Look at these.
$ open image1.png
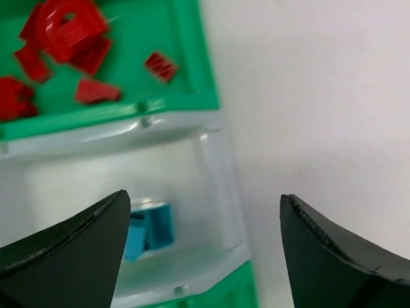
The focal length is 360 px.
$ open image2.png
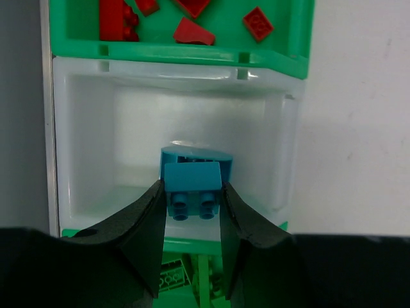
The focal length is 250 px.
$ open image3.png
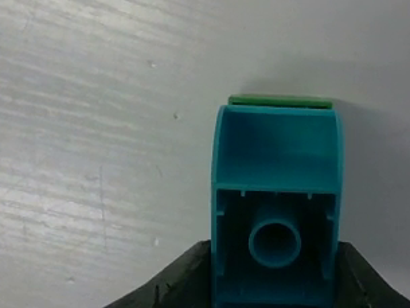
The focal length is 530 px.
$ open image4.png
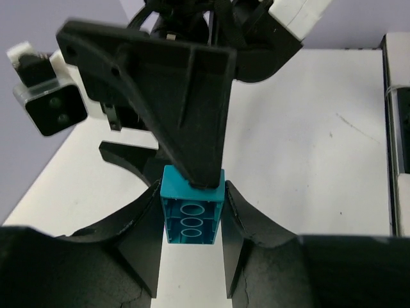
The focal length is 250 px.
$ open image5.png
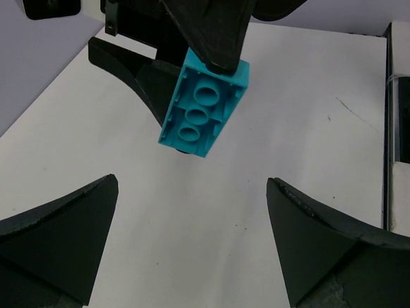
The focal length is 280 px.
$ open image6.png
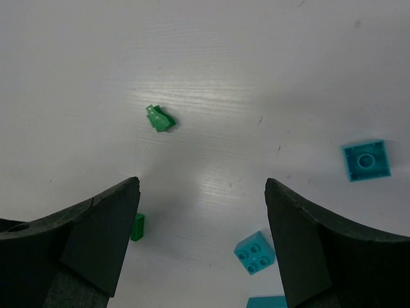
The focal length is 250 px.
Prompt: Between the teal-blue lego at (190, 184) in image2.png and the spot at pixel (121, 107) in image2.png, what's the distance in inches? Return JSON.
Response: {"answer_in": 5.5}

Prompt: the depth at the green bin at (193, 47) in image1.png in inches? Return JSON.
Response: {"answer_in": 10.5}

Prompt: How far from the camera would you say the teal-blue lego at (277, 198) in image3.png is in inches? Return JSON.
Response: {"answer_in": 5.3}

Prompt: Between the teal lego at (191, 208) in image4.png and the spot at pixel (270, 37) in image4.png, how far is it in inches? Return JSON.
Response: {"answer_in": 6.8}

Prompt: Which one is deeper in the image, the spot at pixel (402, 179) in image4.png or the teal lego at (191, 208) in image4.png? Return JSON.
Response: {"answer": "spot at pixel (402, 179) in image4.png"}

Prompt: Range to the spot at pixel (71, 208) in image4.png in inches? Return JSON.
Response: {"answer_in": 19.9}

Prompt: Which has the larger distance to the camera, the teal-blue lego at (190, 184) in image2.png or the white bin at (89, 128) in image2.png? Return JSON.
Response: {"answer": "white bin"}

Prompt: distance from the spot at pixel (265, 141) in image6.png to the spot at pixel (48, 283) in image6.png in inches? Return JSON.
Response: {"answer_in": 8.9}

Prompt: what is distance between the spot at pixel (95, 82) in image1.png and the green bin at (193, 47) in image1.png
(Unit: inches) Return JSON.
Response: {"answer_in": 3.3}

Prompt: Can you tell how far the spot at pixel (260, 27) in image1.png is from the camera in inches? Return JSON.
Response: {"answer_in": 12.3}

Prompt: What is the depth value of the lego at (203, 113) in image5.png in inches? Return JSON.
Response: {"answer_in": 5.9}

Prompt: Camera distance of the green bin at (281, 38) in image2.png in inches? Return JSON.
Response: {"answer_in": 7.8}

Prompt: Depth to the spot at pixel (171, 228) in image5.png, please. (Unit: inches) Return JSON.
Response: {"answer_in": 16.3}

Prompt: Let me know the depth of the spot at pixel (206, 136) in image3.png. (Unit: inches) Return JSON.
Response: {"answer_in": 6.9}

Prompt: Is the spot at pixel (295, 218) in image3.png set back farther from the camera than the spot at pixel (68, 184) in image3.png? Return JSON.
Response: {"answer": false}

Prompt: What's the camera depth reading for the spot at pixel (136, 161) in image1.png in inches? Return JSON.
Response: {"answer_in": 11.9}

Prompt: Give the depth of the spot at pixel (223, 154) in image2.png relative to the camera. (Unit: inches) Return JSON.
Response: {"answer_in": 8.9}

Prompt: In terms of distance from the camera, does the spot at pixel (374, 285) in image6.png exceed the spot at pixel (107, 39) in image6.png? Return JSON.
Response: {"answer": false}

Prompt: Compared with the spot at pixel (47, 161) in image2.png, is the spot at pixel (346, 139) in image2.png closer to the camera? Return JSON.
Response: {"answer": true}

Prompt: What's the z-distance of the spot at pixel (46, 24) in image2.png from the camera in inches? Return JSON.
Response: {"answer_in": 9.8}

